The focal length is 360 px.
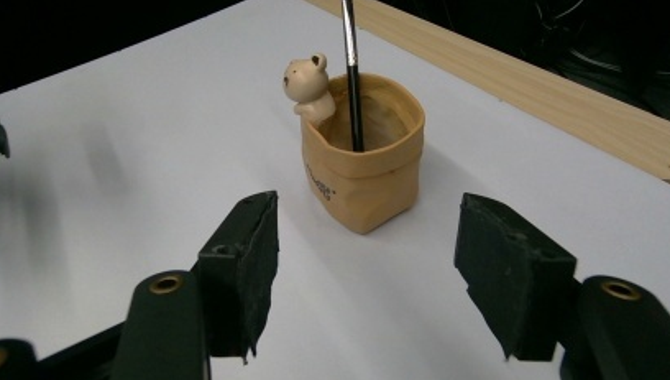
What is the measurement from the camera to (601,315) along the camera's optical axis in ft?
0.193

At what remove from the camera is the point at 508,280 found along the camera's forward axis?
0.248 feet

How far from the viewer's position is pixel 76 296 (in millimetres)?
240

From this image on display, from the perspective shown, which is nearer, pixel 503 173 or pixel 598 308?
pixel 598 308

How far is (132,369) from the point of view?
0.048 m

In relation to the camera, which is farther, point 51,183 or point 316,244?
point 51,183

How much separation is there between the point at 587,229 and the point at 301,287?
0.609 feet

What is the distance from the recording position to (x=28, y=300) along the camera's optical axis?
243 millimetres

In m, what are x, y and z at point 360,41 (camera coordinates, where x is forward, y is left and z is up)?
(0.414, -0.030, 0.172)

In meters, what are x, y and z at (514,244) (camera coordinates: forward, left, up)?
(0.073, -0.037, -0.011)

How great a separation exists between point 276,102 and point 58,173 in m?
0.212

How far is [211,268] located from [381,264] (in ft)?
0.563

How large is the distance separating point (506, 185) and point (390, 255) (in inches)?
4.04

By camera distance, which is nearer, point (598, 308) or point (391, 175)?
point (598, 308)

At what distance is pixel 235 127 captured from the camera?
1.110ft

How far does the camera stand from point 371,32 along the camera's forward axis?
471 millimetres

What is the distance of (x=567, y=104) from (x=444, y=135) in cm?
14.1

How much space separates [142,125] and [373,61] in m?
0.249

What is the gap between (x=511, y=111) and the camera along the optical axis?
1.013ft

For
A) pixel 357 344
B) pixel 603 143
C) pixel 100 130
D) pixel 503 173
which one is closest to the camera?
pixel 357 344

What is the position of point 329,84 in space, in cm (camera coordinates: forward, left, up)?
(23.0, 0.4, 6.8)

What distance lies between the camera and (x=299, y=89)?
0.200m

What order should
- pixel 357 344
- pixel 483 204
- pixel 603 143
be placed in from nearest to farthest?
pixel 483 204, pixel 357 344, pixel 603 143
